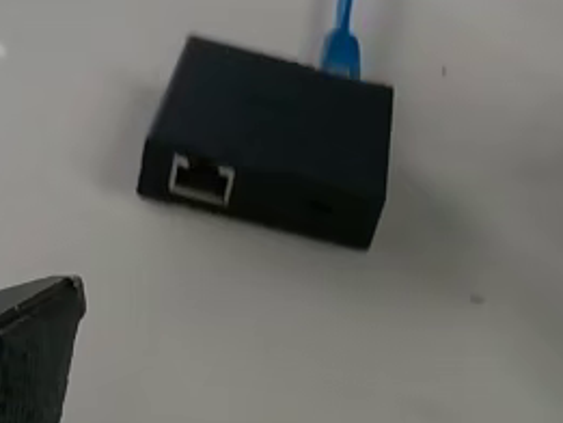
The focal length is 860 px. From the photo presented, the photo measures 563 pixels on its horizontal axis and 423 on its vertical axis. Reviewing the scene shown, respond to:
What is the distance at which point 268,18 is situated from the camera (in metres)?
0.263

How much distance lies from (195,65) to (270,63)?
0.79 inches

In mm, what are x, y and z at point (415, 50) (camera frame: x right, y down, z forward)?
(42, -50, 267)

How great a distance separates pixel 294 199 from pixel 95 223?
4.6cm

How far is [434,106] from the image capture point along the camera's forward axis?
250 millimetres

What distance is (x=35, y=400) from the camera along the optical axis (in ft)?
0.281

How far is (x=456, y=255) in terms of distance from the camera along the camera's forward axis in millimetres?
209

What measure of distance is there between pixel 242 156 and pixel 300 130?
19 millimetres

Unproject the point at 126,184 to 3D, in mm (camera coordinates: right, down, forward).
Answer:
(-37, -6, 205)

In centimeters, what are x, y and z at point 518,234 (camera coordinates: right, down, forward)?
(6.1, 0.6, 21.9)

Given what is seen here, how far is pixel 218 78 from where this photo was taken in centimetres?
21.3

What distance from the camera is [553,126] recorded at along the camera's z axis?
255 millimetres

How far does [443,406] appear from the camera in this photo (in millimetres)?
173

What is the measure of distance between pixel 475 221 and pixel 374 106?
39mm

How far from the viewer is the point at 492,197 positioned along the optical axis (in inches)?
8.92

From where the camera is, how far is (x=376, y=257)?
20.4 cm
